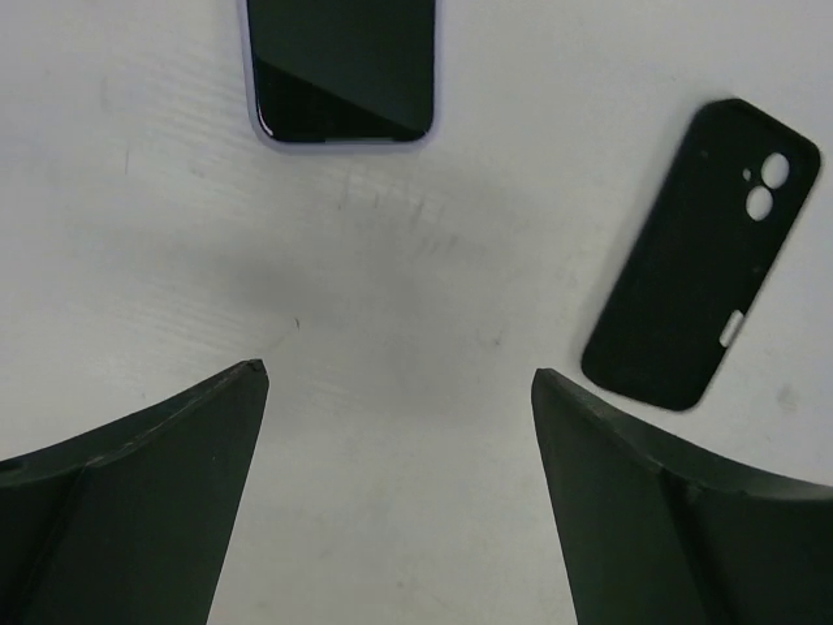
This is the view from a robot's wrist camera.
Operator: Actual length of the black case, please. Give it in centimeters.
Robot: 15.2 cm.
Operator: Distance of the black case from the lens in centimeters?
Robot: 25.8 cm.
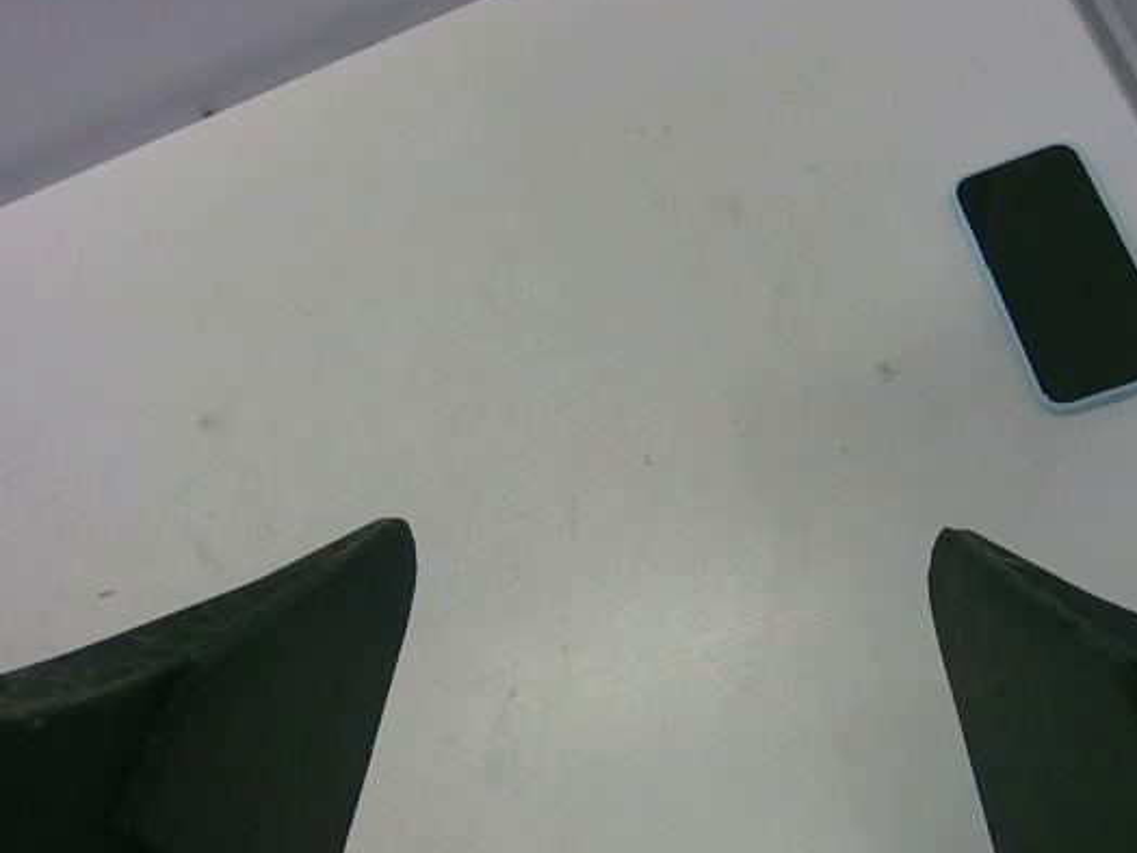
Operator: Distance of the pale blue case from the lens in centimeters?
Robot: 45.7 cm.
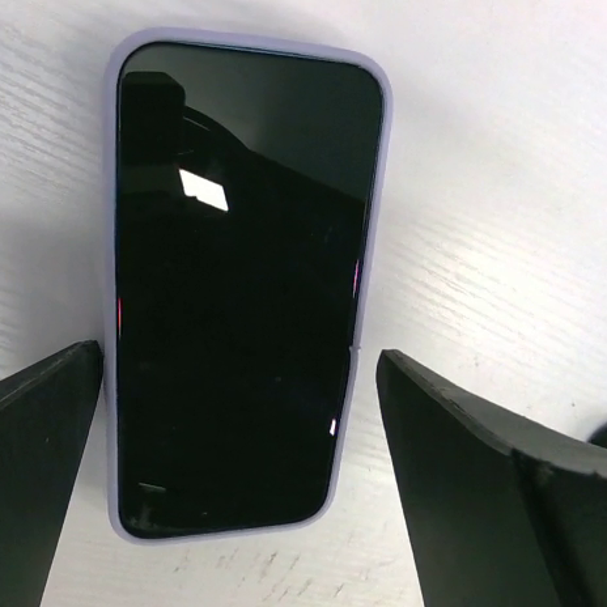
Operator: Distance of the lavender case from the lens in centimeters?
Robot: 13.6 cm.
